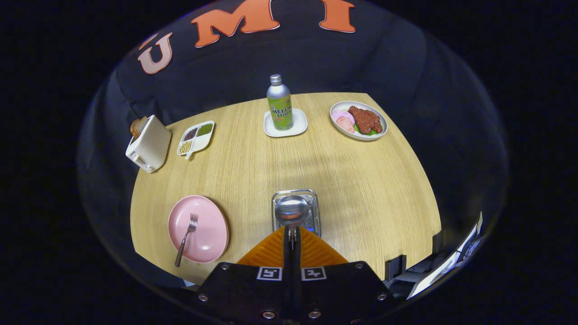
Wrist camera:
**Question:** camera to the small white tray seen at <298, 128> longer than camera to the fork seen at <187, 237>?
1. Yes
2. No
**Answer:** 1. Yes

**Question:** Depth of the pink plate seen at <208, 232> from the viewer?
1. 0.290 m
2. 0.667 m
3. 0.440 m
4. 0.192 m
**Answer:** 1. 0.290 m

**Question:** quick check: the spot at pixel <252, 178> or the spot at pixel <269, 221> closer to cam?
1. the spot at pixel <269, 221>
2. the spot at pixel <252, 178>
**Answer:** 1. the spot at pixel <269, 221>

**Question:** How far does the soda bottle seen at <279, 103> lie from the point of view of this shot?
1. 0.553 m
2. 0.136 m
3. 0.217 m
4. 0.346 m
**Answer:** 4. 0.346 m

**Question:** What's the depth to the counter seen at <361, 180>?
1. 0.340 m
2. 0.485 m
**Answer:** 1. 0.340 m

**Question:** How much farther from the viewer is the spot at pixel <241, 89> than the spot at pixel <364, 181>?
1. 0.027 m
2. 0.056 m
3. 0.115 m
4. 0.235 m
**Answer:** 4. 0.235 m

